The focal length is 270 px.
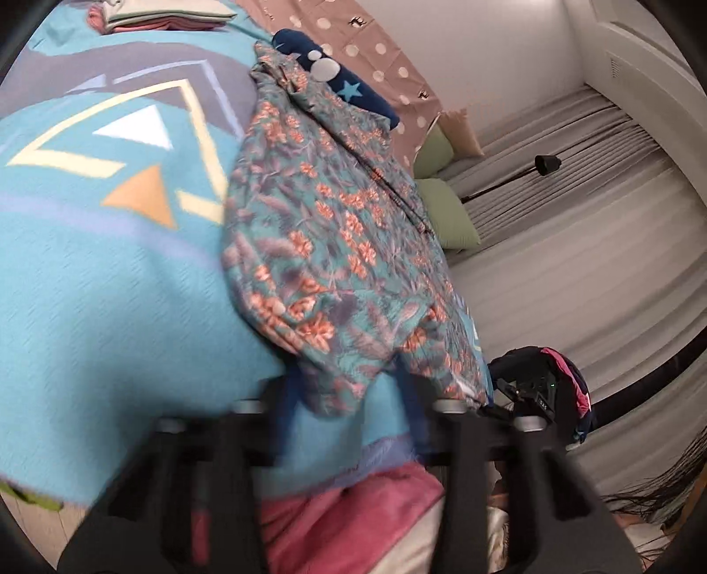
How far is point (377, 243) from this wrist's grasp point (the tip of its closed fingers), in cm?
12.2

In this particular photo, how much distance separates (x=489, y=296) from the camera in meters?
1.381

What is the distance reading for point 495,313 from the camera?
4.401 ft

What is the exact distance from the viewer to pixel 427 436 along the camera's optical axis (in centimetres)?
6.8

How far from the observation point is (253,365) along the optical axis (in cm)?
9.3

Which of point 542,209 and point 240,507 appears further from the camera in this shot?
point 542,209

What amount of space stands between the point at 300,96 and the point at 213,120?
0.143 metres

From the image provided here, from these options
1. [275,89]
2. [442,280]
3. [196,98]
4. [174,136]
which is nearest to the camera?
[174,136]

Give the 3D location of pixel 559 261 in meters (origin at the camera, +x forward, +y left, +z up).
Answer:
(1.153, -1.143, 0.140)

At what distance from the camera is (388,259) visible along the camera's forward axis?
0.228m

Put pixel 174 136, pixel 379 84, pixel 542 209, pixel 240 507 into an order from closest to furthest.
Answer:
pixel 240 507
pixel 174 136
pixel 379 84
pixel 542 209

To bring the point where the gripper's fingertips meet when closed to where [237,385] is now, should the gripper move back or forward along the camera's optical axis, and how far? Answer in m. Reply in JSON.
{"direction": "back", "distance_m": 0.046}

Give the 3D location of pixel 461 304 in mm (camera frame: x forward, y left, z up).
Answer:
(520, -228, -37)

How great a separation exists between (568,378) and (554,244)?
0.920 metres

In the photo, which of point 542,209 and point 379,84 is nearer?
point 379,84

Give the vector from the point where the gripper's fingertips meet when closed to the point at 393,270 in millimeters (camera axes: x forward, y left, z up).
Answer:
(89, -35, 48)

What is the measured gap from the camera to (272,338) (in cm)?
9.7

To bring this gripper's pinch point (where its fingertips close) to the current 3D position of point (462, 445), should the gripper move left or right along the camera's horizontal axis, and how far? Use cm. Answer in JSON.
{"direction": "right", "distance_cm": 3.1}

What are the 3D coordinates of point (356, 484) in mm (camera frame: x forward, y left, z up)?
(211, -6, -190)

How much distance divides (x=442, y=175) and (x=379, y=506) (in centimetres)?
198.2

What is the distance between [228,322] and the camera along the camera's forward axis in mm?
91

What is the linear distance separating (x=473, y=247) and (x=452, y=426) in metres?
1.469

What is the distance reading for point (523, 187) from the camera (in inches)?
52.98

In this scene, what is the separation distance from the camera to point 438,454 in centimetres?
6.3

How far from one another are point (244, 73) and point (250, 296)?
0.804 ft

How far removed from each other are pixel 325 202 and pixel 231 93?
4.88 inches

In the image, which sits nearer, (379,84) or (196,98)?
(196,98)
